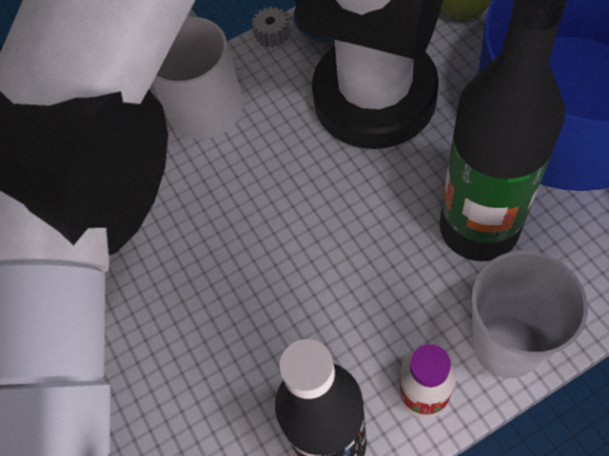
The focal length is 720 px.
If I drew a straight line from the bottle near 426,381 to pixel 592,24, how long would it be?
A) 23.4 centimeters B) 44.7 centimeters C) 12.2 centimeters
-> B
If I drew a straight line from the cup near 525,312 to the mug near 206,94, how long would it be?
A) 17.2 centimeters B) 36.3 centimeters C) 8.2 centimeters
-> B
If I drew a straight line from pixel 225,112 to pixel 49,451, how long would it be?
A) 11.2 centimeters B) 22.7 centimeters C) 46.0 centimeters
-> C
